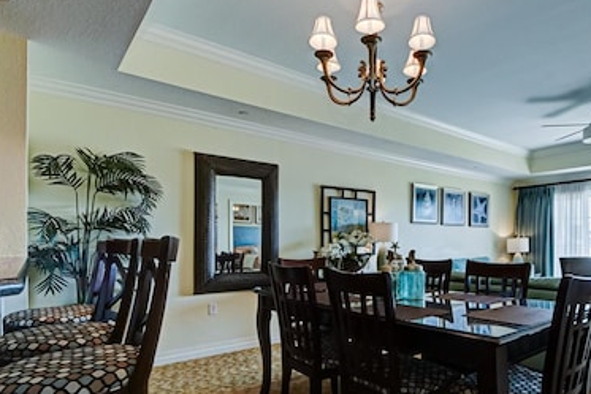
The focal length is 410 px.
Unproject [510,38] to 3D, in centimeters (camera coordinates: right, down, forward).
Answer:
(169, -123, 309)

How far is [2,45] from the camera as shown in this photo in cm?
277

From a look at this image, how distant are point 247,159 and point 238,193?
393 millimetres

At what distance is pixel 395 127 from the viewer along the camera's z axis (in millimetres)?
4910

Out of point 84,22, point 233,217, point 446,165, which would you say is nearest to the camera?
point 84,22

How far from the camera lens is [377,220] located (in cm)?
534

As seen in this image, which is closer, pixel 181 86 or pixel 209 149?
pixel 181 86

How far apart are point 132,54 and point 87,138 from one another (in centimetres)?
86

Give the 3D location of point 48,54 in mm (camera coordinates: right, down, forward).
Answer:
(-1548, -893, 3041)

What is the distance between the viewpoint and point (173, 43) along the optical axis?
3484 mm

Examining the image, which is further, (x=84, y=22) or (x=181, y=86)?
(x=181, y=86)

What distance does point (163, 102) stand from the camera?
3888mm

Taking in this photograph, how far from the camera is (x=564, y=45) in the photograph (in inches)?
122

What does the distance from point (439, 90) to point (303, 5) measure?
6.53 feet

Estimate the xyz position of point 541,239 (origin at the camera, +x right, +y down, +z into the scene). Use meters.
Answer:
(4.53, 0.77, 6.85)

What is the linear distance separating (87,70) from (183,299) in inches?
78.7

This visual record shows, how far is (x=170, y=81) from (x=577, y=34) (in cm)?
313

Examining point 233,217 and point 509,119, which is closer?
point 233,217

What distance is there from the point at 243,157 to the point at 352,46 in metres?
1.60

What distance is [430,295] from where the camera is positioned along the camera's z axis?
256 cm

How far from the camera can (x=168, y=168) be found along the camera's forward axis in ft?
13.1

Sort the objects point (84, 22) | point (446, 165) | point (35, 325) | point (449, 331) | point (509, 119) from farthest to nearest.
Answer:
point (446, 165)
point (509, 119)
point (84, 22)
point (35, 325)
point (449, 331)

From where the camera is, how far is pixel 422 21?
2270mm
